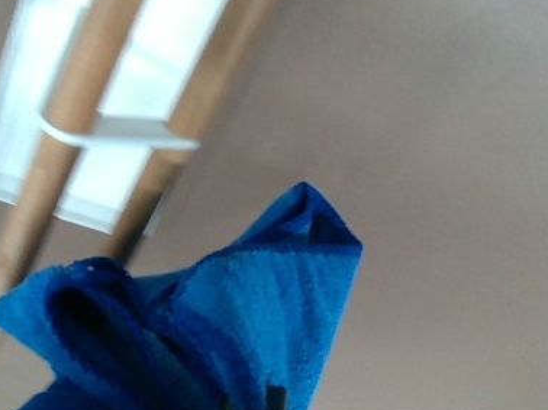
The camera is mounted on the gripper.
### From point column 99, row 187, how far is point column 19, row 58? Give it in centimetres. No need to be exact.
9 centimetres.

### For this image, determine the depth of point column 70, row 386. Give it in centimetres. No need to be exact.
16 centimetres.

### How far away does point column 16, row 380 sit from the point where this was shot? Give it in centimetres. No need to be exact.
42 centimetres.

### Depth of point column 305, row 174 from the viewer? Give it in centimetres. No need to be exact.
37 centimetres.

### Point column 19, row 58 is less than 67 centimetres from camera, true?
Yes.

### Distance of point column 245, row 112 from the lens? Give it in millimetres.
338 millimetres.

